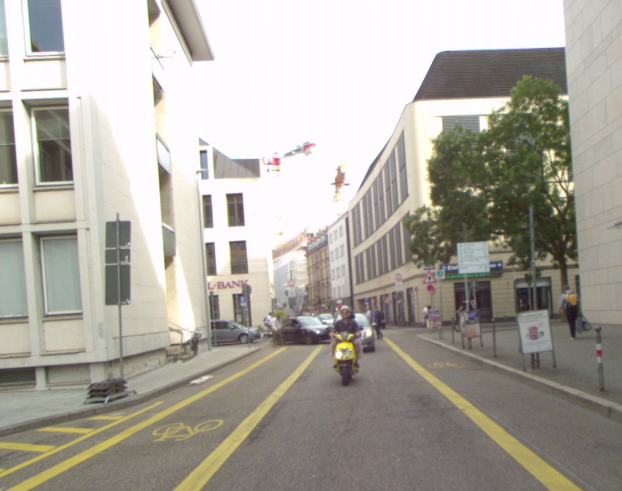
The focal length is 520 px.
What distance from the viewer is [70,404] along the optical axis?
11.3 m

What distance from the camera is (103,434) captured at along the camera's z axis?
843cm

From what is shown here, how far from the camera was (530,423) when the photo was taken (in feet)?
22.6

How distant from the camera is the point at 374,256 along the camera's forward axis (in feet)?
215

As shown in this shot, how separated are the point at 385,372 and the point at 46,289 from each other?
8.81 metres

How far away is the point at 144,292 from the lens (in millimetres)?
16242

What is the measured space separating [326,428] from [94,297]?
7.93 m

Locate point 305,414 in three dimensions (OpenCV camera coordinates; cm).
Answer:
(-8, 286, 846)

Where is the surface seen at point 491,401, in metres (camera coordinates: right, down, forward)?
(3.21, 2.74, 8.65)

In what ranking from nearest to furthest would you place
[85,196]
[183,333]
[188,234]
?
1. [85,196]
2. [183,333]
3. [188,234]

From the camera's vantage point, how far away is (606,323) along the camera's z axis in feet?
68.7

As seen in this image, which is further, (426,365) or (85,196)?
(426,365)

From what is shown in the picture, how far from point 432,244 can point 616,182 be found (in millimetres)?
13811

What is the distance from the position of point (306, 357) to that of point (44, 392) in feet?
30.5

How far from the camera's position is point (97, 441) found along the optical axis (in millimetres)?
7887

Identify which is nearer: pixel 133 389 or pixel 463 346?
pixel 133 389

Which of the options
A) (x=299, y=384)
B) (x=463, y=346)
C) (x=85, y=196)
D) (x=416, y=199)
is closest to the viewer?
(x=299, y=384)

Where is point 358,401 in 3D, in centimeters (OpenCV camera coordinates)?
(91, 292, 937)

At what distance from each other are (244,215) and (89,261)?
3380 cm

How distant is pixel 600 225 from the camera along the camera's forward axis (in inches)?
845

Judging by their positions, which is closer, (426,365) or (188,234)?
(426,365)

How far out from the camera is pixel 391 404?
28.8 feet

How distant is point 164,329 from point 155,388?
488 centimetres
